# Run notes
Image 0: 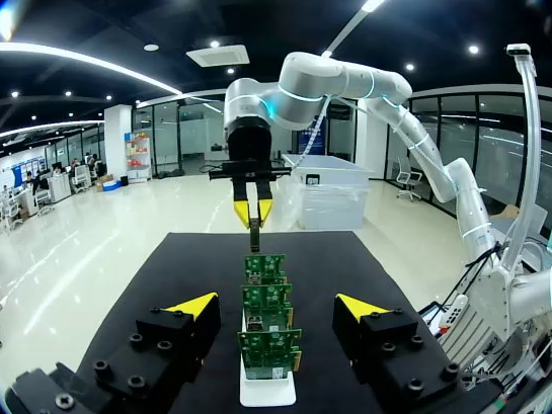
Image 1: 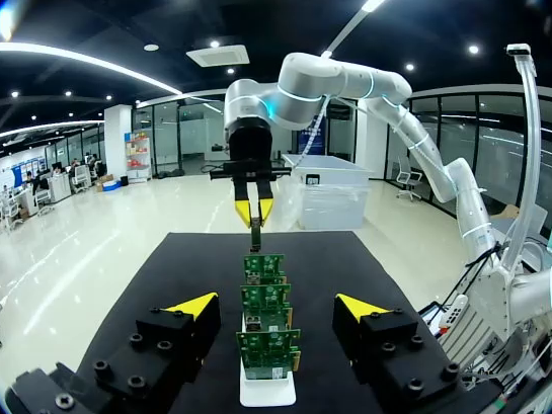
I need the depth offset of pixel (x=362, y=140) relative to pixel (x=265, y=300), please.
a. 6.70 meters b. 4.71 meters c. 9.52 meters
b. 4.71 meters
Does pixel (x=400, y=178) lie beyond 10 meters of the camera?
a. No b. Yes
a. No
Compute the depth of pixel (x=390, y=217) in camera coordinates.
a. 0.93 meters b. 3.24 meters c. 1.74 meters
b. 3.24 meters
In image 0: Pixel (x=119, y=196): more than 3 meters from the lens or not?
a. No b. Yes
b. Yes
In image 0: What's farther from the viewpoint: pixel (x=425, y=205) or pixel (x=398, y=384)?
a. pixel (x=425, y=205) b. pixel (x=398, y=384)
a. pixel (x=425, y=205)
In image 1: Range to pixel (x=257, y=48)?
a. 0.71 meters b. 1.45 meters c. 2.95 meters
c. 2.95 meters
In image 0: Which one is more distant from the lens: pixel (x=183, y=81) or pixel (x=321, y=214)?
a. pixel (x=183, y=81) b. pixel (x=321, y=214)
a. pixel (x=183, y=81)
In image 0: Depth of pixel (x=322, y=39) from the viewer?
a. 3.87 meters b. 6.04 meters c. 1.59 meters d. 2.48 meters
d. 2.48 meters
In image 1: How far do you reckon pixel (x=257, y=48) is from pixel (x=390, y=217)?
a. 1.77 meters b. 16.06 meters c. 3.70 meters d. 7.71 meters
c. 3.70 meters
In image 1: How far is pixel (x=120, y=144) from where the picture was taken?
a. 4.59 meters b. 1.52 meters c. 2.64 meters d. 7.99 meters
a. 4.59 meters
